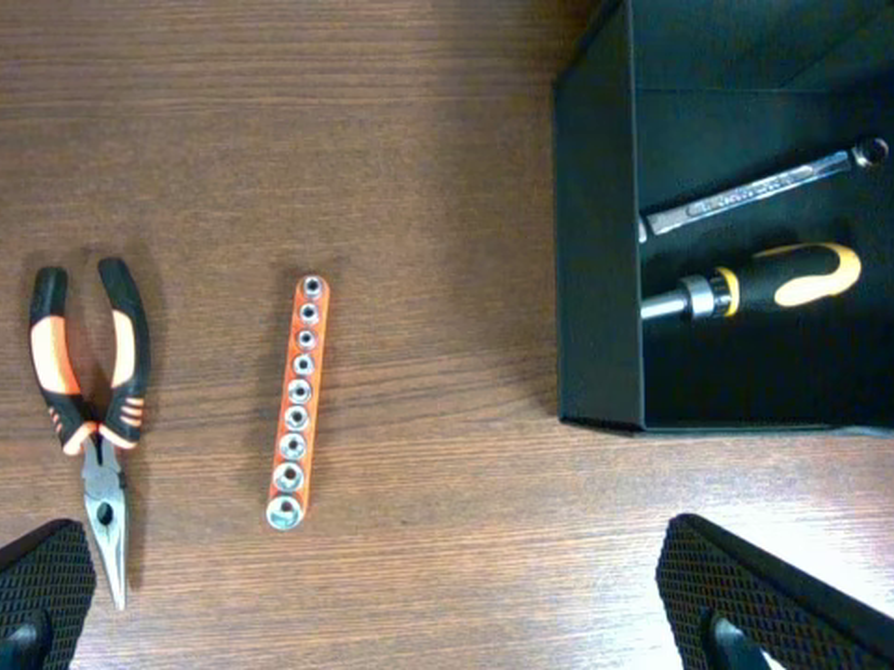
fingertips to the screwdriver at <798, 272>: 11.2 in
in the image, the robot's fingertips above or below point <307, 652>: above
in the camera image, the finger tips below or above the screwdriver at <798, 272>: below
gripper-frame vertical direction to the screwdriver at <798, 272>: down
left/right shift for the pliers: 5.3 in left
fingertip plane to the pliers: 6.4 in
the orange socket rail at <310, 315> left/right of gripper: left
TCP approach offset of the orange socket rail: 7.8 in
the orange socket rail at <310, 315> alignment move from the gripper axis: 1.3 in left, 1.9 in down
